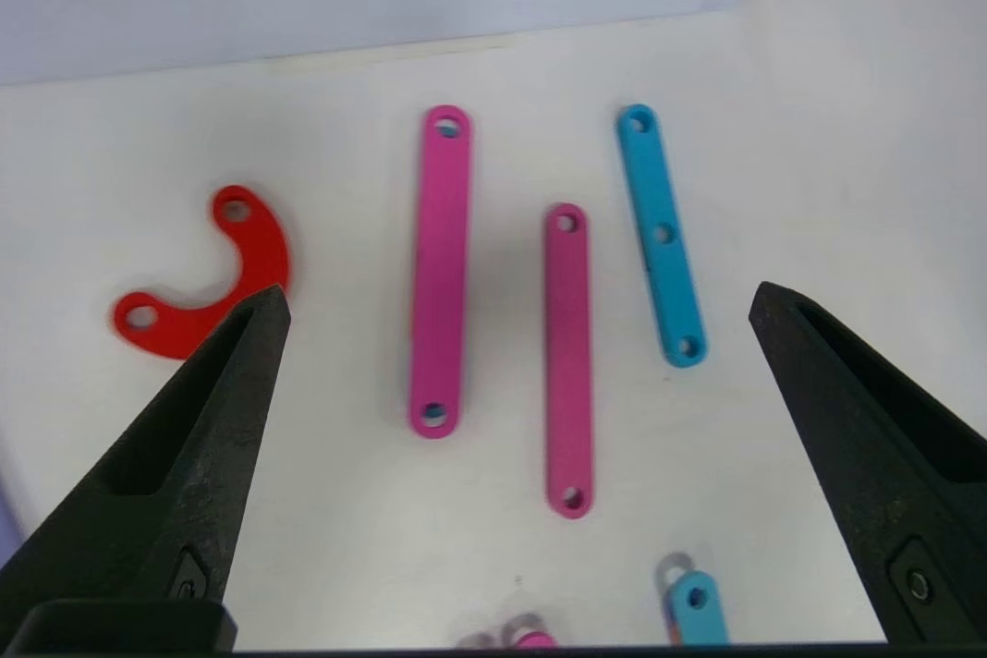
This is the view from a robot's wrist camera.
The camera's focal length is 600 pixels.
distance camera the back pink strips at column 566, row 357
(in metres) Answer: Around 0.243m
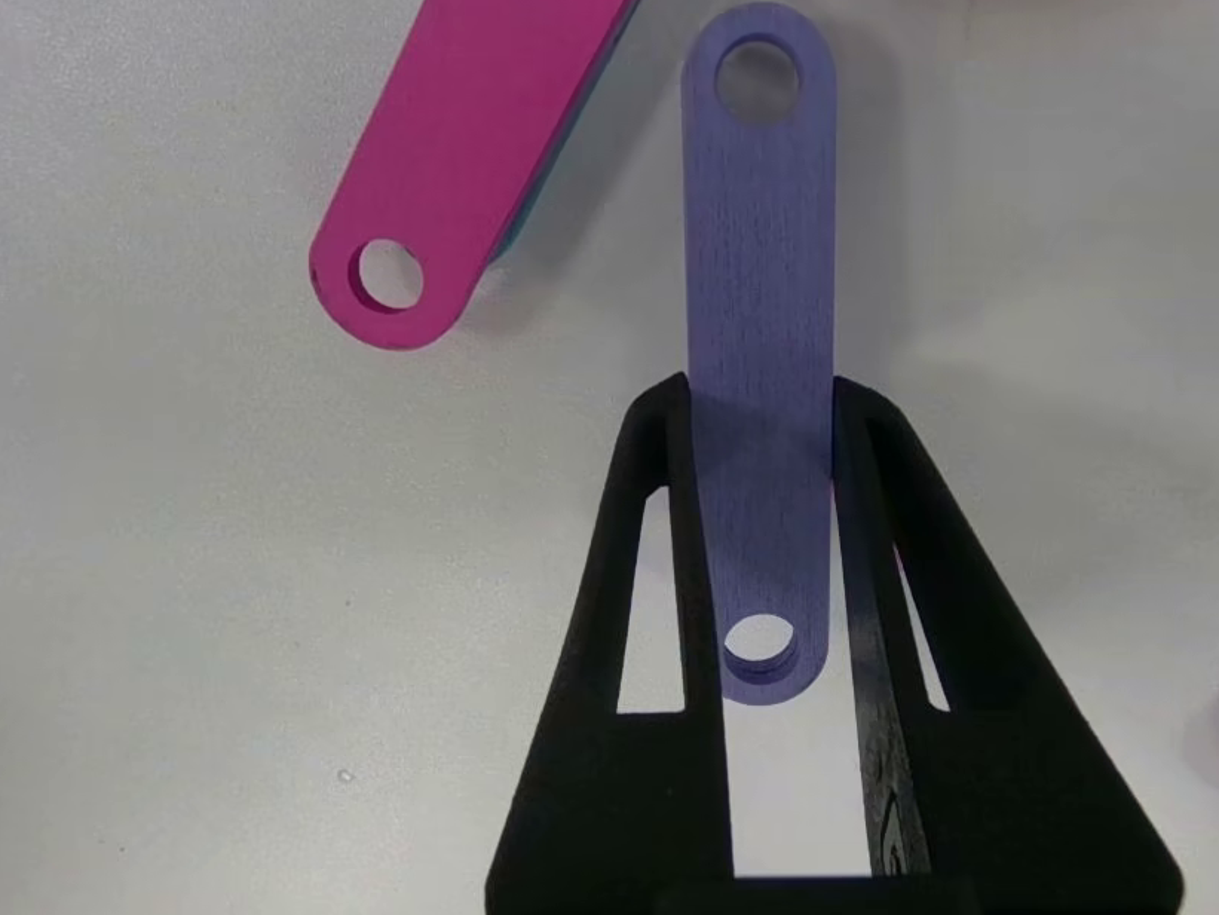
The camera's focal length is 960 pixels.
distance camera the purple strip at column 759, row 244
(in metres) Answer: Around 0.111m
